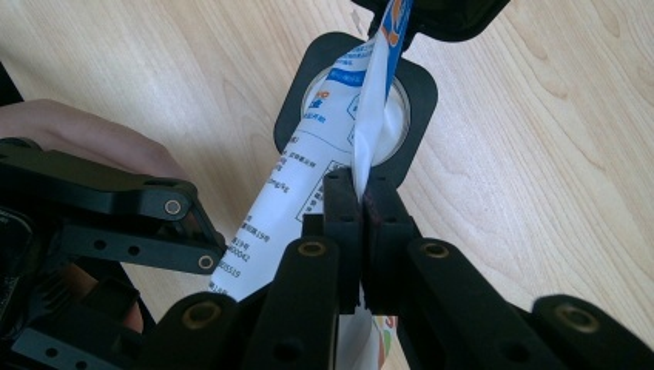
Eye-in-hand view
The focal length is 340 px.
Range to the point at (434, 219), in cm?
25.9 centimeters.
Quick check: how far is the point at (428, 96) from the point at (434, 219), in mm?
117 millimeters.
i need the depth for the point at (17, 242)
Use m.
0.099 meters.
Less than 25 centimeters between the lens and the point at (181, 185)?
Yes.
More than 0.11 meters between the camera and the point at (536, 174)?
Yes.
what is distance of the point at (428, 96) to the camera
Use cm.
17.3 centimeters.
